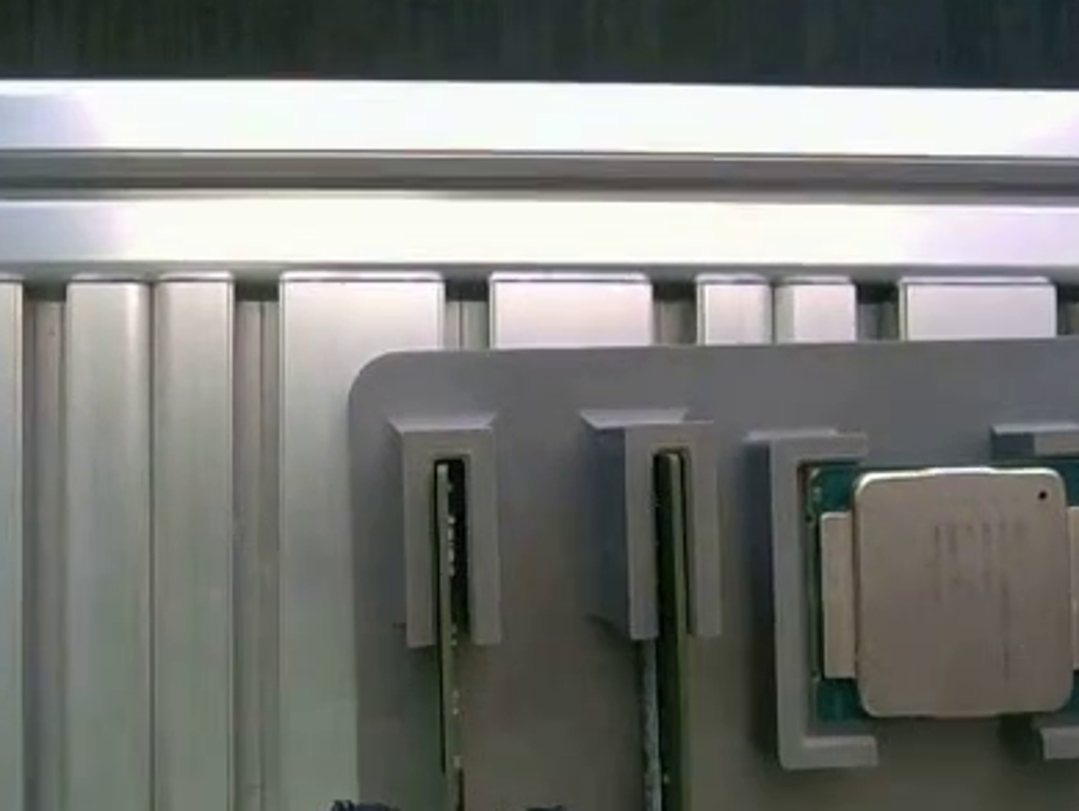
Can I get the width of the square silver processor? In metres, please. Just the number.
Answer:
0.038
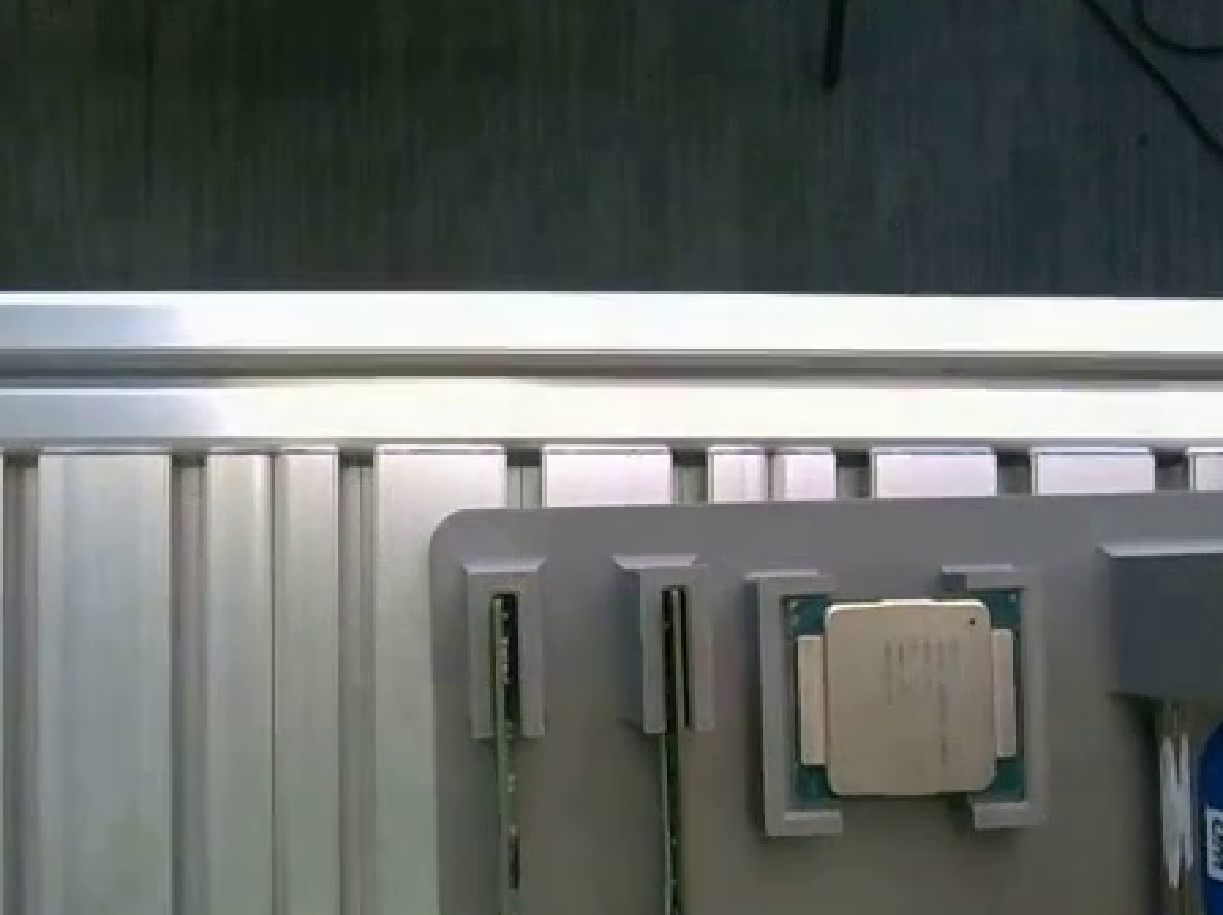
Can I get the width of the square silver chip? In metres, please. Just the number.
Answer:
0.037
